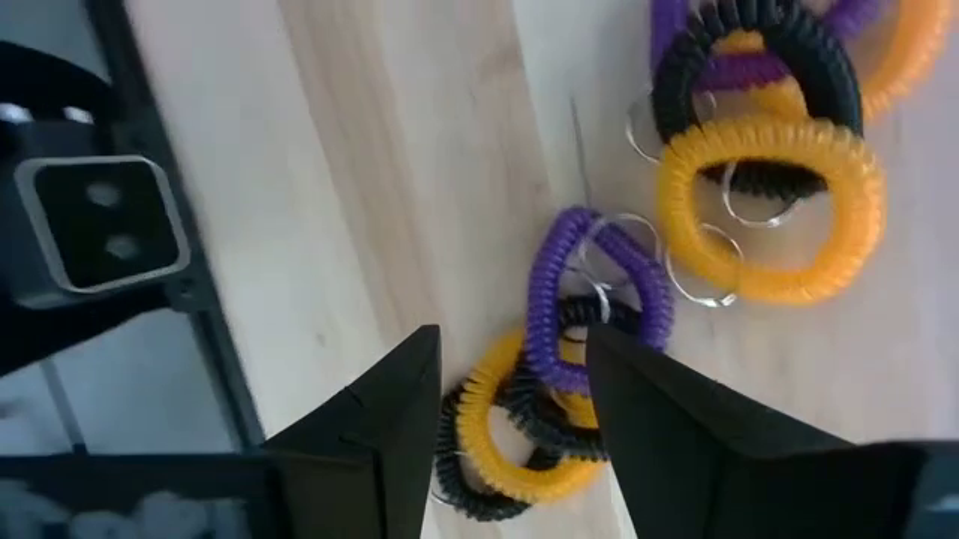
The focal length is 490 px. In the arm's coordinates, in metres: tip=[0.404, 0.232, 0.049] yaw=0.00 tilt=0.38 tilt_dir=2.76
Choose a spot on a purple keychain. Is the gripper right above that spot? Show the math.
Purple keychain: at (562, 306)
Going straight down, the gripper lands at: (558, 304)
Offset right in the image ≈ 0.000 m
Offset up in the image ≈ -0.002 m
Image right, in the arm's axes = (cos(yaw), sin(yaw)) = (cos(0.00), sin(0.00)) = (1.000, 0.000)
Image up, in the arm's axes = (-sin(yaw), cos(yaw)) = (0.000, 1.000)
Move = offset right × image right + offset up × image up = 0.000 × (1.000, 0.000) + (-0.002) × (0.000, 1.000) = (0.000, -0.002) m
New position = tip + move = (0.404, 0.232) + (0.000, -0.002) = (0.404, 0.230) m
Length of the move = √(0.000² + (-0.002)²) = 0.002 m
Lined up (within 0.02 m)? 0.002 < 0.02, so yes
